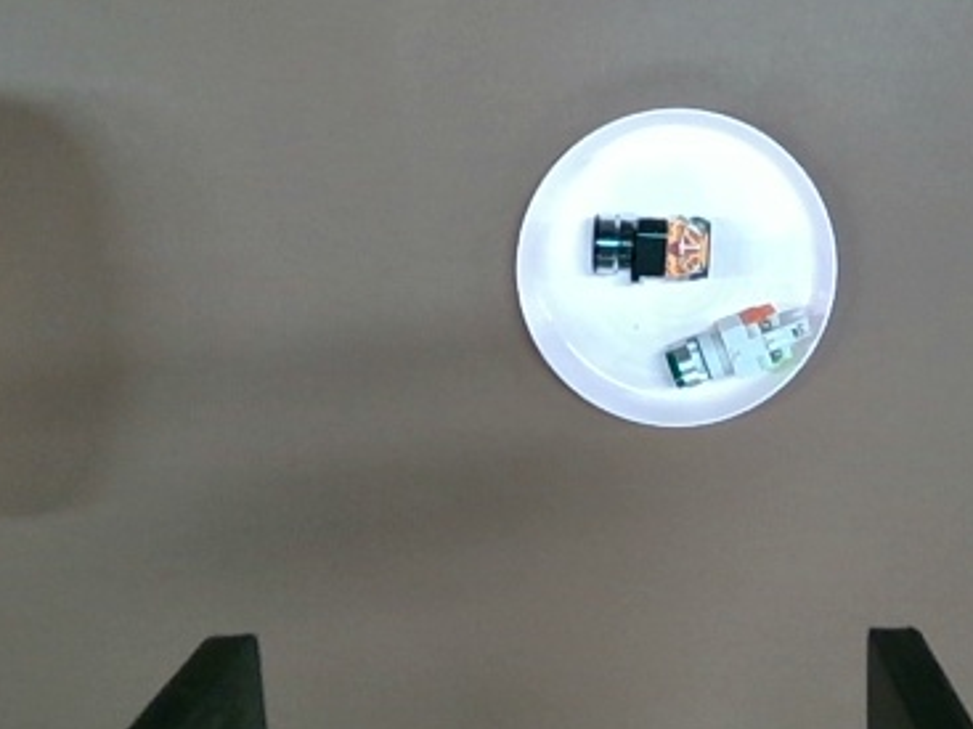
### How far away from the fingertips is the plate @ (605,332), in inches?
17.6in.

